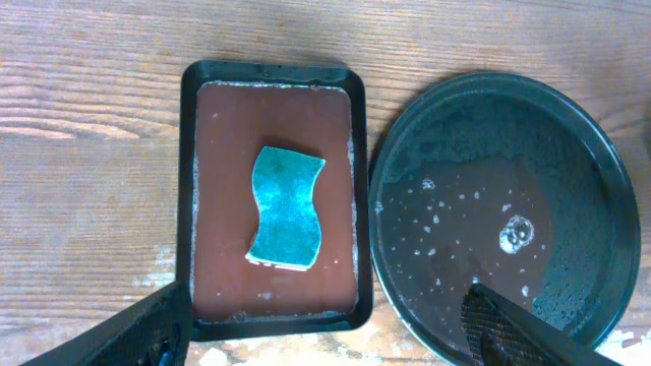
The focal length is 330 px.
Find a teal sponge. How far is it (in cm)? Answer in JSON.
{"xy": [287, 206], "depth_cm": 33.7}
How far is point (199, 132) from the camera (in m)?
0.350
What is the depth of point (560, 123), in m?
0.434
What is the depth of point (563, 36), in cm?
46.6
